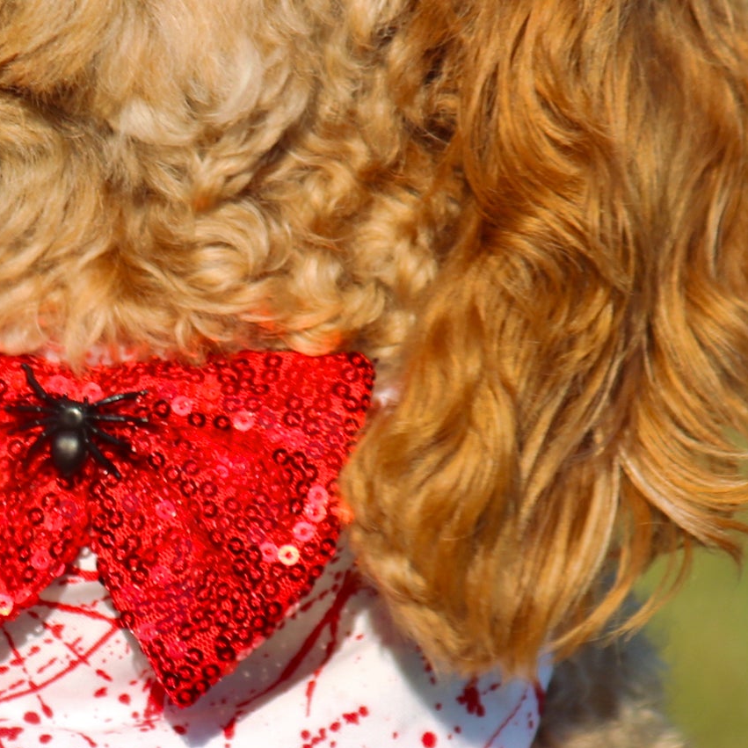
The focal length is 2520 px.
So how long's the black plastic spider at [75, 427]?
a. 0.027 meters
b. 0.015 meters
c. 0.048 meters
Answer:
a. 0.027 meters
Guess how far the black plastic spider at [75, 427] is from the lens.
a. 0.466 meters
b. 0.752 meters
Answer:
a. 0.466 meters
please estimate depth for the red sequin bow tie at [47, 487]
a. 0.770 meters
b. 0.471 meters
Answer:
b. 0.471 meters
